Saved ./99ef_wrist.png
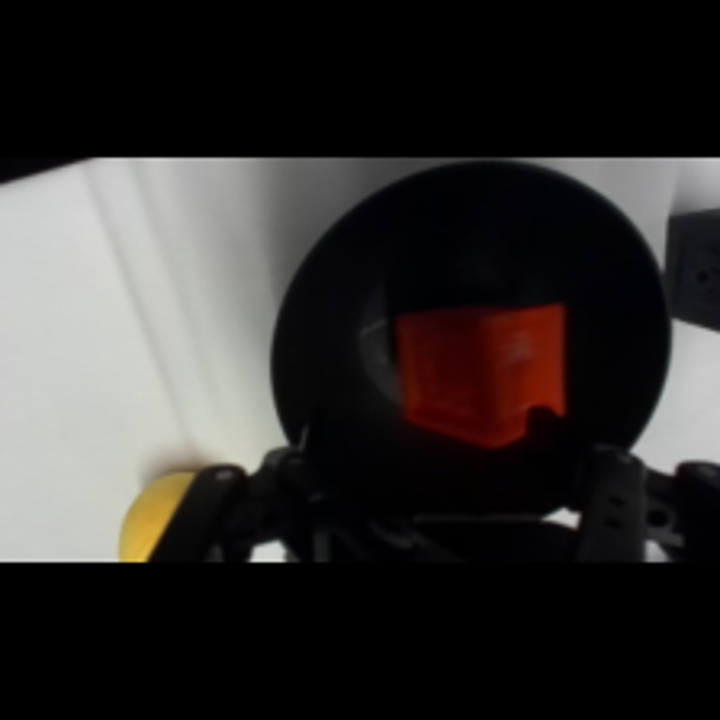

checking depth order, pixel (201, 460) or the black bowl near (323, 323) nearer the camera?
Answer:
The black bowl near (323, 323)
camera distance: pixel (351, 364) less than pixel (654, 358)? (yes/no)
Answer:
No
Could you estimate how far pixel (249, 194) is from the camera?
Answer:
20.8 cm
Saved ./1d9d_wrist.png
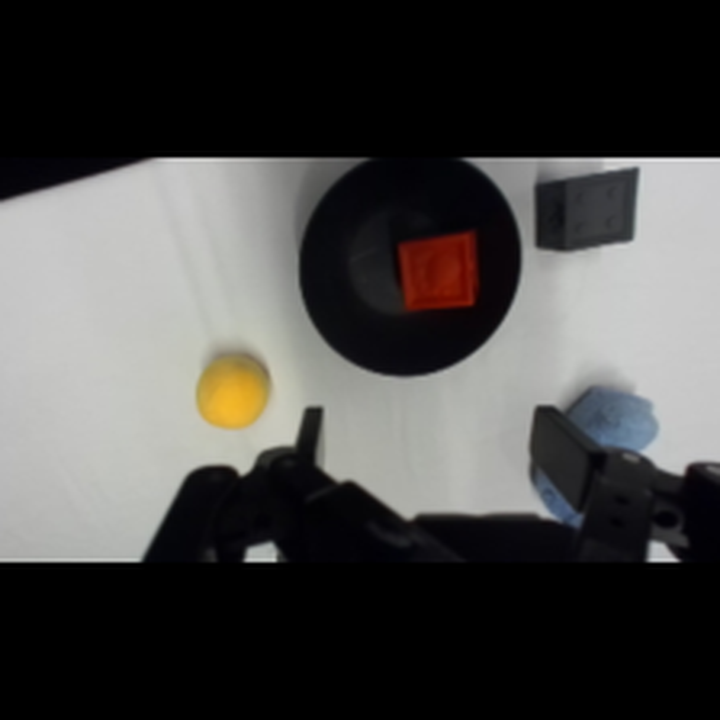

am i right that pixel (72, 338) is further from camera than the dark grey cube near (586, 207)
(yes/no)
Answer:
Yes
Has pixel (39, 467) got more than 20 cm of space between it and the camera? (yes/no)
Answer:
Yes
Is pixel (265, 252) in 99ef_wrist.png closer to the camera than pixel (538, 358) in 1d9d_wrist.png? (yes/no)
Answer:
Yes
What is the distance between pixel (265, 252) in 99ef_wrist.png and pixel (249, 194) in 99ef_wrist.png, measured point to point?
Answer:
3.0 cm
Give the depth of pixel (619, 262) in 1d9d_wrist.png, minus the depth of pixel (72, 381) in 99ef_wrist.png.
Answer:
13.6 cm
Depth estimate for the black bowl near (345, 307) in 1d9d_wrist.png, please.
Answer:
37.1 cm
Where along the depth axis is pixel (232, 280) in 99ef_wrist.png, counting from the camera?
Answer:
22.2 cm
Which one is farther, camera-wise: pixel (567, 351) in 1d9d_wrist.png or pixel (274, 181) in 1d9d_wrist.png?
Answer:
Pixel (567, 351) in 1d9d_wrist.png
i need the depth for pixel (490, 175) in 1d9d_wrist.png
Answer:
34.8 cm
